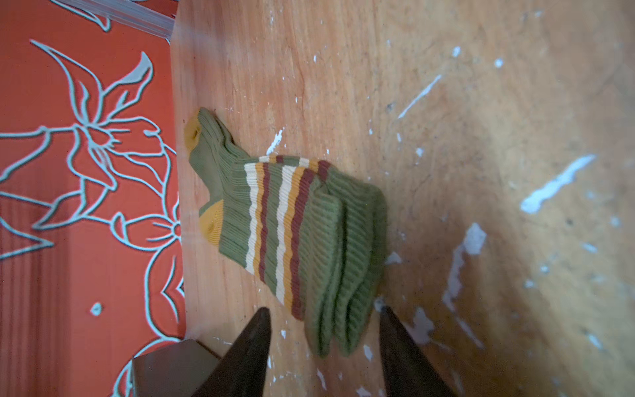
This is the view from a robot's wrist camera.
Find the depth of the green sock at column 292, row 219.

14.3 cm

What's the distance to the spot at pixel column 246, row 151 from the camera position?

21.3 cm

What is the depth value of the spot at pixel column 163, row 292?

46.4 cm

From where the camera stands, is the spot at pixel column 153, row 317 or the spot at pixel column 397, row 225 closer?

the spot at pixel column 397, row 225

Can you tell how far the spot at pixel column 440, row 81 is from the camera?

8.3 cm

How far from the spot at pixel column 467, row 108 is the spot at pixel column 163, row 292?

58.8 cm

